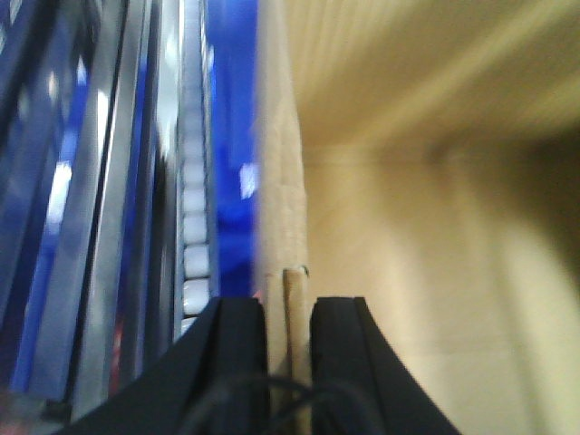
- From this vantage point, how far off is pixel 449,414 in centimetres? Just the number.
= 27.5
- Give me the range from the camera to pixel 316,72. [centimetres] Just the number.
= 27.1
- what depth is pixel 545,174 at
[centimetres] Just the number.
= 35.9
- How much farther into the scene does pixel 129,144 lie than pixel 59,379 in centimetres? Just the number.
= 13.3
